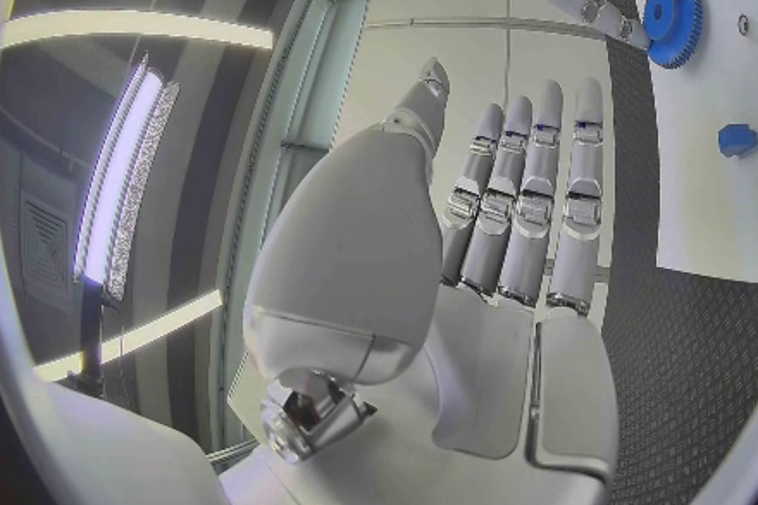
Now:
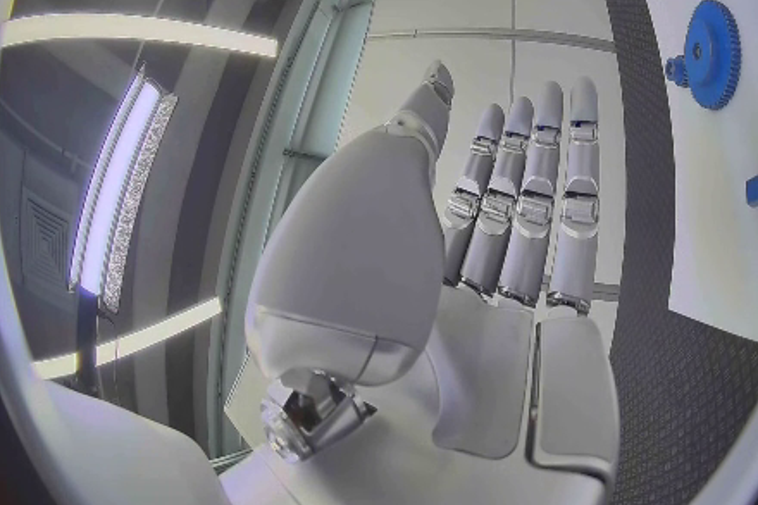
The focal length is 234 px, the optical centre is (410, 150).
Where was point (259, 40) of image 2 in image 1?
[254, 32]
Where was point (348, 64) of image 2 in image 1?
[344, 55]
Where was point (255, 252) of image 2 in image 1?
[254, 244]
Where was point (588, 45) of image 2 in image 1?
[578, 33]
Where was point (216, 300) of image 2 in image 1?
[216, 293]
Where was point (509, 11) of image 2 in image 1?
[503, 0]
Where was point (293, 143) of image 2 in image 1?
[290, 135]
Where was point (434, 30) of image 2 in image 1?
[430, 19]
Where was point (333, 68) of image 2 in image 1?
[329, 58]
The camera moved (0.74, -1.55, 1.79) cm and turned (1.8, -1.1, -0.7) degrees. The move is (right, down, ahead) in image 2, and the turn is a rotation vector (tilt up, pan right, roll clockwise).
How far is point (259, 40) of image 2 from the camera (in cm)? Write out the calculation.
Match in image 1: (254, 32)
Lens distortion: too large to triangulate
Depth ≈ 128.3 cm
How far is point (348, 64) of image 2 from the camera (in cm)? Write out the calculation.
Match in image 1: (344, 55)
Lens distortion: too large to triangulate
Depth ≈ 188.0 cm
